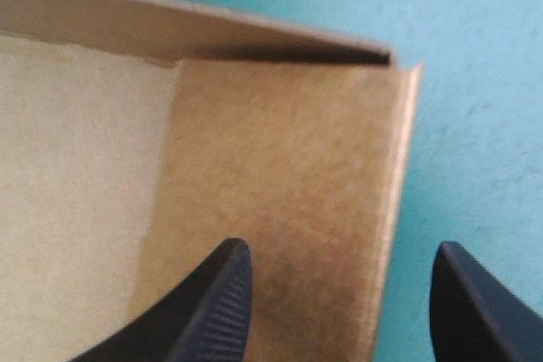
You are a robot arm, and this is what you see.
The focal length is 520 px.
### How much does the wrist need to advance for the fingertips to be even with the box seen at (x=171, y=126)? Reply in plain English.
10.1 cm in the pointing direction.

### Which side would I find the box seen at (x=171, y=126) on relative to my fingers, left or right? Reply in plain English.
From what I can see, left.

